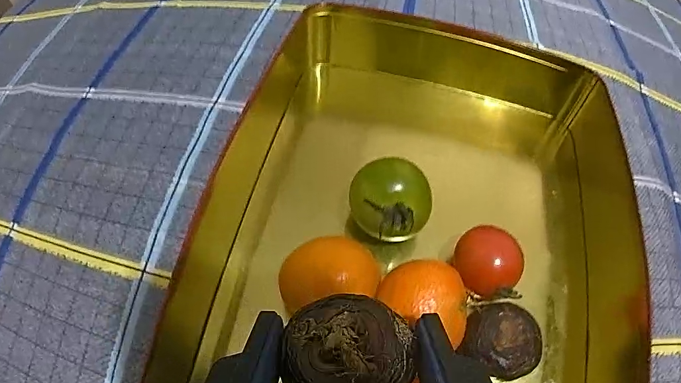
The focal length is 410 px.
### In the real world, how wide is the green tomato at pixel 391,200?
35 mm

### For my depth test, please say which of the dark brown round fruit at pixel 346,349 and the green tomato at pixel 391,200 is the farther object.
the green tomato

